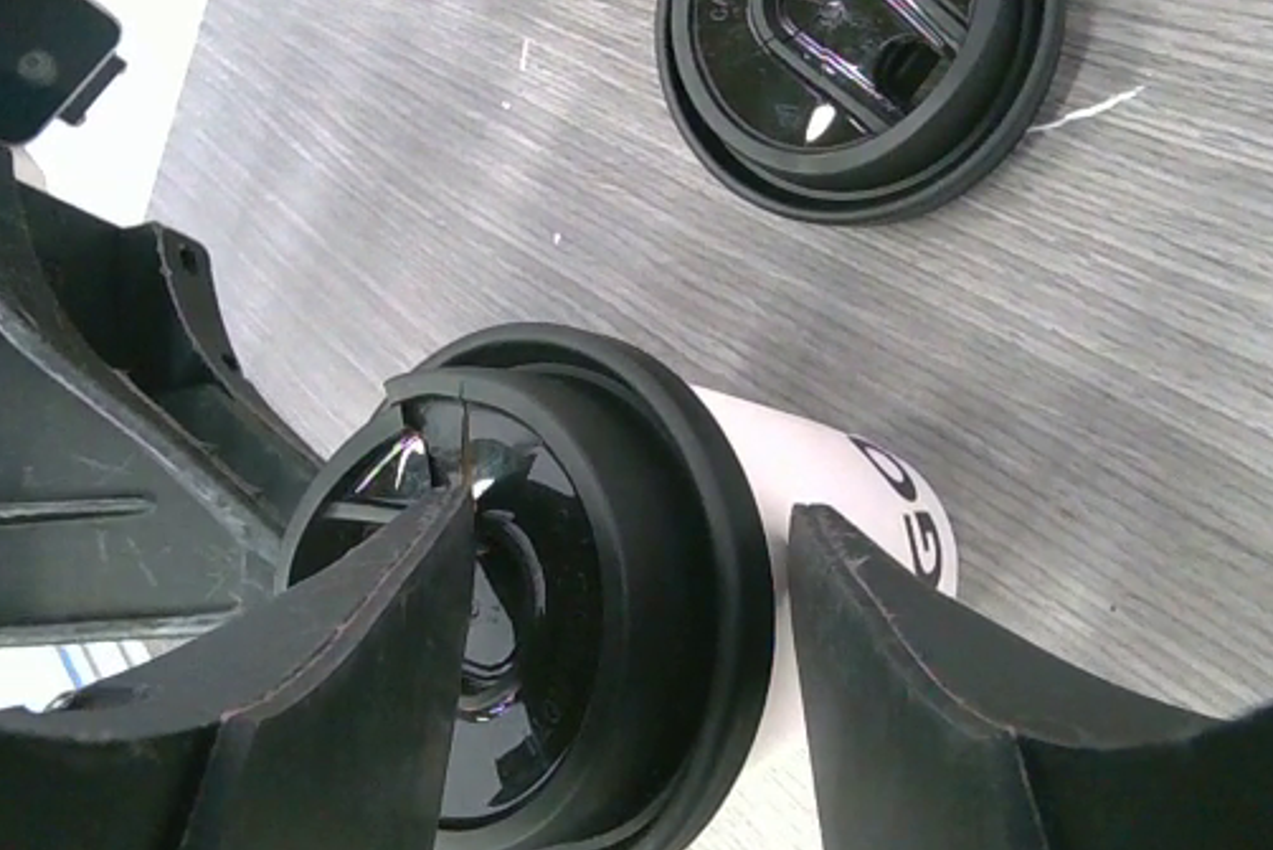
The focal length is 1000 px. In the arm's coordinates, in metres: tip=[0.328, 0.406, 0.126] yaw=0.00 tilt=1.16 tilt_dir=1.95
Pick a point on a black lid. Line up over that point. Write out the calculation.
Black lid: pixel (860, 8)
Spot straight below the gripper: (629, 532)
Offset right in the picture ≈ 0.008 m
Offset up in the picture ≈ 0.109 m
Picture right, in the arm's axes = (cos(yaw), sin(yaw)) = (cos(0.00), sin(0.00)) = (1.000, 0.000)
Picture up, in the arm's axes = (-sin(yaw), cos(yaw)) = (0.000, 1.000)
Move = offset right × picture right + offset up × picture up = 0.008 × (1.000, 0.000) + 0.109 × (0.000, 1.000) = (0.008, 0.109) m
Goal = tip + move = (0.328, 0.406) + (0.008, 0.109) = (0.336, 0.515) m
Distance to move = √(0.008² + 0.109²) = 0.109 m
Lined up already (within 0.02 m)? 0.109 ≥ 0.02, so no
